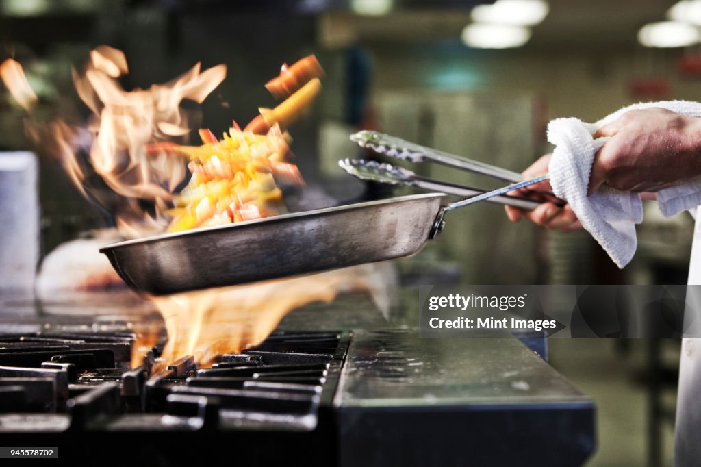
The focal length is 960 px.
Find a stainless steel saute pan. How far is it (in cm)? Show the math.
Pixel: (289, 242)
Opposite edges: (118, 270), (534, 203)
Size in the image = sqrt((534 - 118)^2 + (270 - 203)^2) = 421 px
Real size ≈ 33.5 cm
Distance from the camera = focal length * real size / size in the image = 960 * 33.5 / 421 = 76.4 cm
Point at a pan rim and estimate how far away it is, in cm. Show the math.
Pixel: (265, 220)
Opposite edges: (99, 248), (444, 195)
Size in the image = sqrt((444 - 99)^2 + (248 - 195)^2) = 349 px
Real size ≈ 26.9 cm
Distance from the camera = focal length * real size / size in the image = 960 * 26.9 / 349 = 74.0 cm
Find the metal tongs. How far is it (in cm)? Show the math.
Pixel: (433, 185)
Opposite edges: (339, 162), (541, 202)
Size in the image = sqrt((541 - 339)^2 + (202 - 162)^2) = 206 px
Real size ≈ 18.0 cm
Distance from the camera = focal length * real size / size in the image = 960 * 18.0 / 206 = 83.9 cm
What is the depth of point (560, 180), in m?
0.779
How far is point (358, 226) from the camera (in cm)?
75.7
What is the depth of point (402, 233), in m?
0.776
